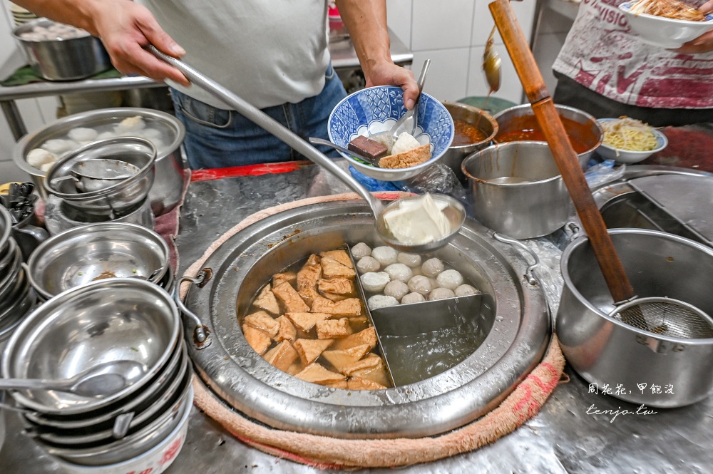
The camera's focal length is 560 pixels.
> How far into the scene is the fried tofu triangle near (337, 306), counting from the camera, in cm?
84.7 cm.
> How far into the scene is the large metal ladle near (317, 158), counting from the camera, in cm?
74.5 cm.
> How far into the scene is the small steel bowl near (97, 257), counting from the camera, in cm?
73.7 cm.
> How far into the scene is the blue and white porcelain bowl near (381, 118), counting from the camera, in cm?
90.2 cm.
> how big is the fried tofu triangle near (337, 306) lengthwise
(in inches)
2.9 in.
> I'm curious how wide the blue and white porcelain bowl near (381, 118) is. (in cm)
19.4 cm.
